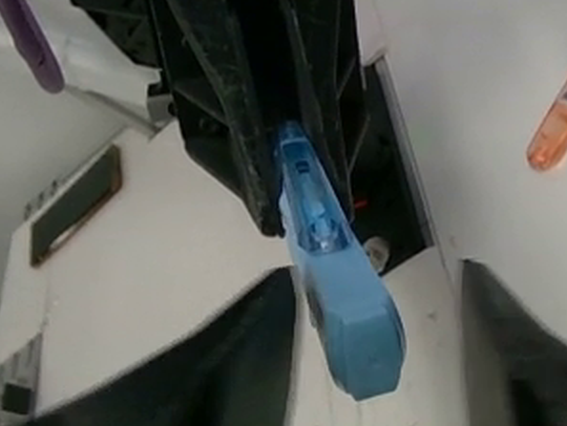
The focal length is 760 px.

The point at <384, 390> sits 14 cm from the camera.
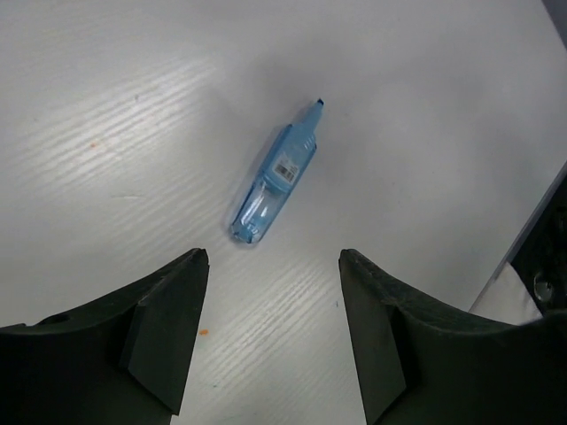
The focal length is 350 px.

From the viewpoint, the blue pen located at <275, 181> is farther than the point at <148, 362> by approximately 12 cm.
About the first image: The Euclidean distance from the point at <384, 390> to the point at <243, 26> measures 13 cm.
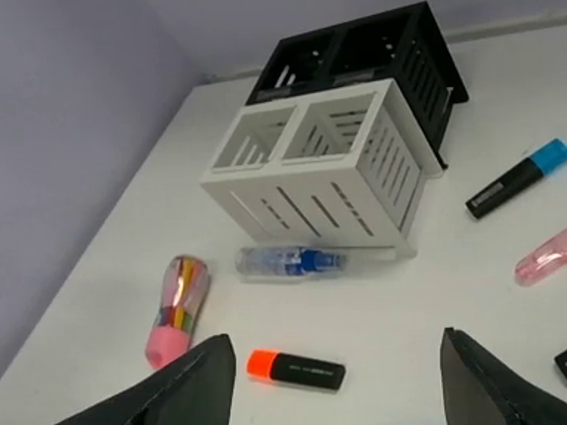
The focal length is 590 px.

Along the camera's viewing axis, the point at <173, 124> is 102 cm out.
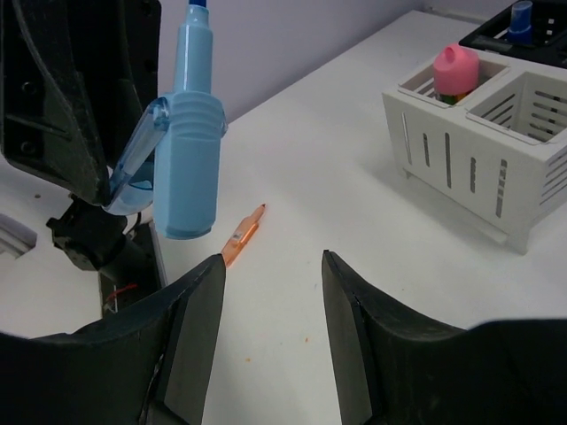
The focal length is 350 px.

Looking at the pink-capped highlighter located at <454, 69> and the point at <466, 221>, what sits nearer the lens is the pink-capped highlighter located at <454, 69>.
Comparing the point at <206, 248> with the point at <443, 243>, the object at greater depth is the point at <206, 248>.
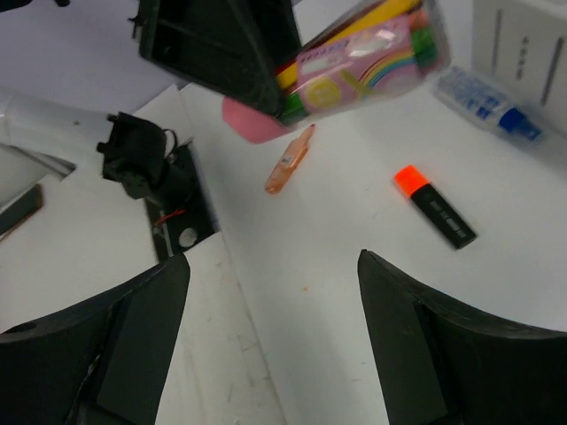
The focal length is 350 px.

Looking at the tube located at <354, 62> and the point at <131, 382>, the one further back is the tube located at <354, 62>.
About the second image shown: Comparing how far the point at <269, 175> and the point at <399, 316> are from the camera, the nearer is the point at <399, 316>.
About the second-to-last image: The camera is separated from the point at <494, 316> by 33 cm.
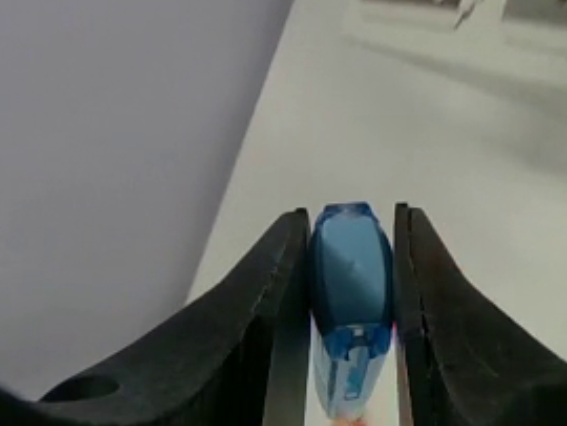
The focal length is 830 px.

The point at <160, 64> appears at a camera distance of 72 cm.
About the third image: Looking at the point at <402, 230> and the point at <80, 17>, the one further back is the point at <80, 17>.
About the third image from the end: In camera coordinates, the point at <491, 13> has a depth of 65 cm.
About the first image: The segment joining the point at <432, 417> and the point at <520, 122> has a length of 20 cm.
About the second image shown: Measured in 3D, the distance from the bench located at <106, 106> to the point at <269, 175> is 10 cm.
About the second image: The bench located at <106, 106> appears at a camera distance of 19 cm.
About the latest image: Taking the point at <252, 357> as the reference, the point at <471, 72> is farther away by 16 cm.
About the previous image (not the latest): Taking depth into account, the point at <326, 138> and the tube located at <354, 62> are 32 cm apart.
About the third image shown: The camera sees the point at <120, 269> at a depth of 83 cm.
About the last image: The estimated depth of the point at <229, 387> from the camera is 8 cm.
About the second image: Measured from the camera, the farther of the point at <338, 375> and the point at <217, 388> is the point at <338, 375>.
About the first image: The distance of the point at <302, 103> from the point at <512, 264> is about 27 cm.
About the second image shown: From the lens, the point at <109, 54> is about 19 cm away.
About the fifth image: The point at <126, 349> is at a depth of 9 cm.
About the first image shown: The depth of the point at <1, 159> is 100 cm.
